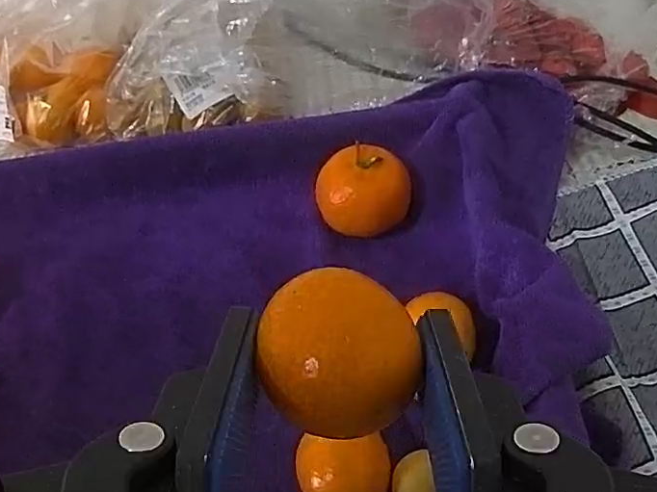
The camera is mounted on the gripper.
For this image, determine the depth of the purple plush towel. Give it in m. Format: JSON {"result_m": 0.280}
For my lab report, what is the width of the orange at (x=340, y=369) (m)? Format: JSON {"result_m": 0.030}
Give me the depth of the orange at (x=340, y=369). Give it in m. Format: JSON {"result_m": 0.099}
